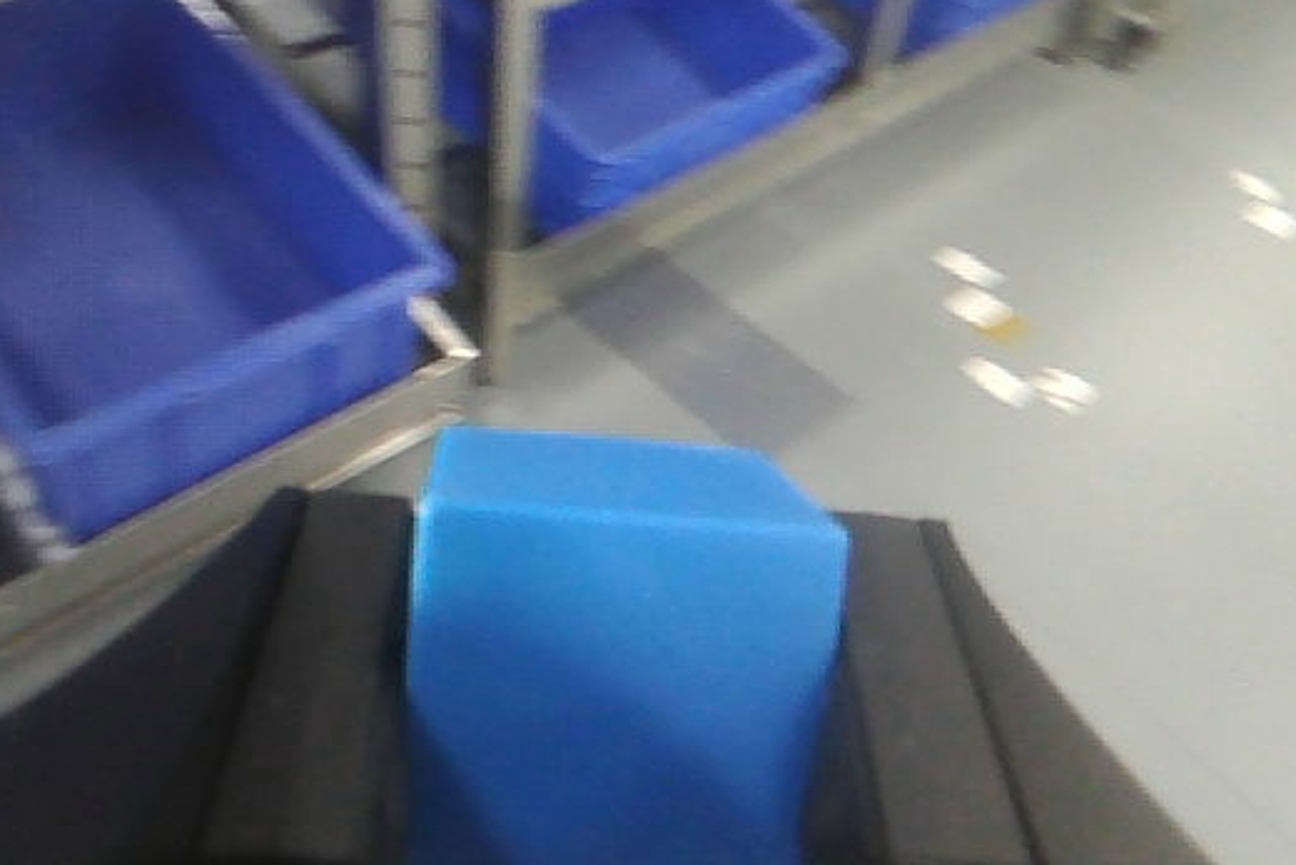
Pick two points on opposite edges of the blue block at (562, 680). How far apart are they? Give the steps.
Physical span ≈ 3.4 cm
Edge pixels: (409, 669), (824, 699)
Span in pixels = √((824 - 409)² + (699 - 669)²) = 416 px
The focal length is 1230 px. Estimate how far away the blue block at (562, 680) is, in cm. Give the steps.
Depth = focal length · physical span / span in pixels = 1230 · 3.4 / 416 = 10.1 cm
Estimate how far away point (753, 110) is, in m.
1.46
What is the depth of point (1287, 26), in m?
2.37
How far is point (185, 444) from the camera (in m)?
1.06
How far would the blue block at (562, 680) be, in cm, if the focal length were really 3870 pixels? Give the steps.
Depth = focal length · physical span / span in pixels = 3870 · 3.4 / 416 = 31.6 cm
